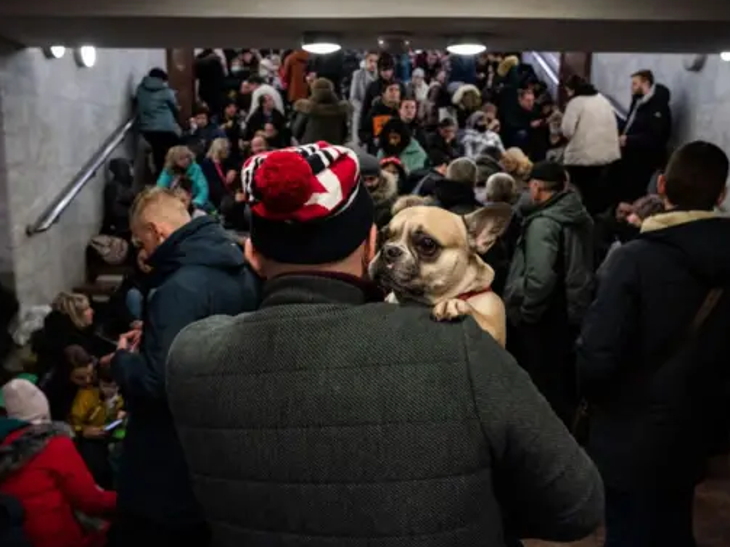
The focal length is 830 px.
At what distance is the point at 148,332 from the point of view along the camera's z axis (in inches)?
102

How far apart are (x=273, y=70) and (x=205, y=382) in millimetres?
10412

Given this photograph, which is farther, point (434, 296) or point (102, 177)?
point (102, 177)

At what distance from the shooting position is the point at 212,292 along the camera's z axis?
258 centimetres

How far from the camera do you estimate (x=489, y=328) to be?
7.20 ft

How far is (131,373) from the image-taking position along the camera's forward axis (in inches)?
101

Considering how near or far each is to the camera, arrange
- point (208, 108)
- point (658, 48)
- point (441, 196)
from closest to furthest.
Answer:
point (441, 196) < point (658, 48) < point (208, 108)

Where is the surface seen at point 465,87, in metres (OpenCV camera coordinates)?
(1.15, -2.13, 9.54)

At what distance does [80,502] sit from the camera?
3.77m

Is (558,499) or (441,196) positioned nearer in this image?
(558,499)

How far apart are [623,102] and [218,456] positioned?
9.50 meters

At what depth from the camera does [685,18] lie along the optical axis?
16.8 ft

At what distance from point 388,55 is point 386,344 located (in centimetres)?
776

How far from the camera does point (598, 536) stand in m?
4.06

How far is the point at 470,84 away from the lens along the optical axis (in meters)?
10.1

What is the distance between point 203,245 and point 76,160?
5661 mm

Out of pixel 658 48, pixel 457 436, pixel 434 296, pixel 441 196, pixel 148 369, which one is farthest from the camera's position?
pixel 658 48

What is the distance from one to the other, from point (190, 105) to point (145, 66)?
1.00 meters

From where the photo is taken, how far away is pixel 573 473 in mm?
1308

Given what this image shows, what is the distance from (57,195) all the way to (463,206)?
413 centimetres

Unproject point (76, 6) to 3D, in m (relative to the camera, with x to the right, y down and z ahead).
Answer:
(-1.77, -1.64, 5.14)

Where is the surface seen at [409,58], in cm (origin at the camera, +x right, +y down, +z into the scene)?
(61, -290, 1127)

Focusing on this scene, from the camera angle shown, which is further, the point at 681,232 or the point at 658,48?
the point at 658,48
